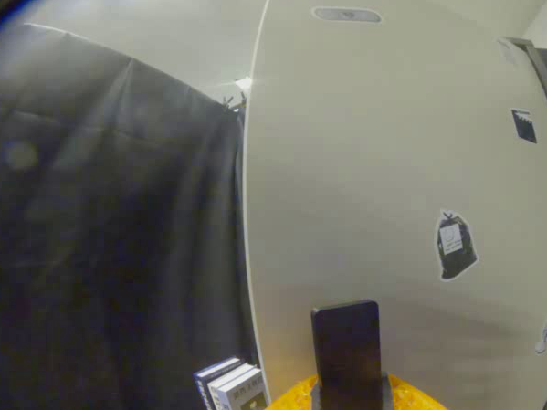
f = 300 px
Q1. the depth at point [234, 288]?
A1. 99.2 cm.

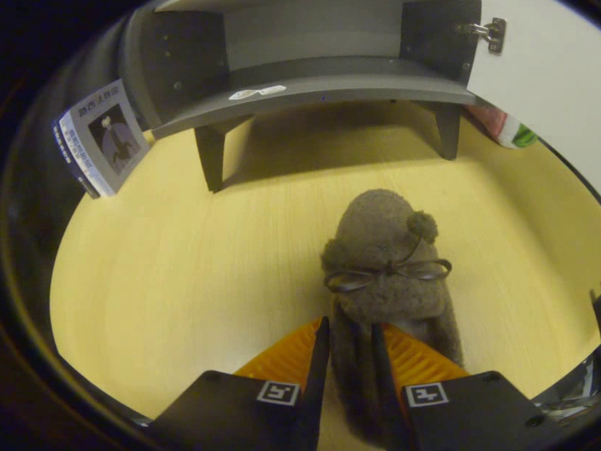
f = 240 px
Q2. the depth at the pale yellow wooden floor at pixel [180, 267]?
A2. 24.0 cm.

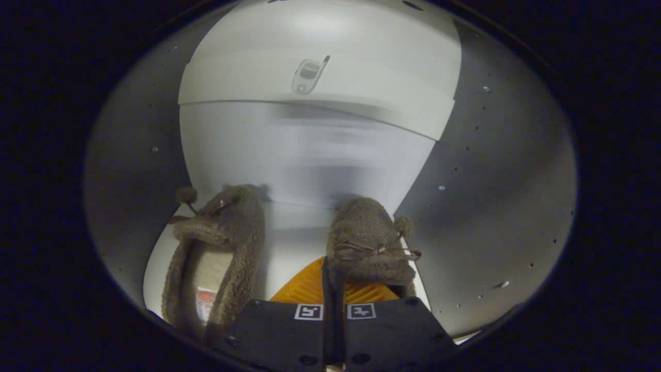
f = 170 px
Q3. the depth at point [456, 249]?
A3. 12.3 cm.

